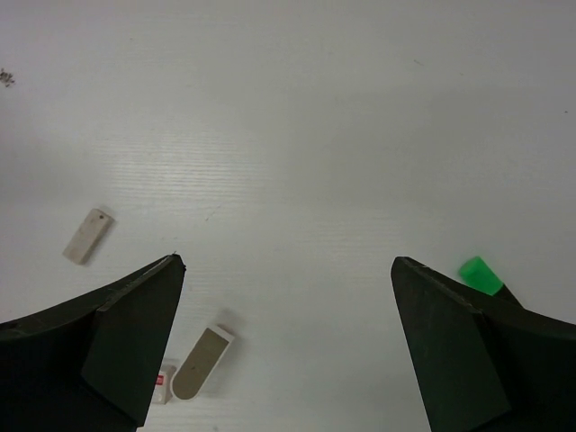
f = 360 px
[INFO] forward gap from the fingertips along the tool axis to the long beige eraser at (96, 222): 13.4 centimetres
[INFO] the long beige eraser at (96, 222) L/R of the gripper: left
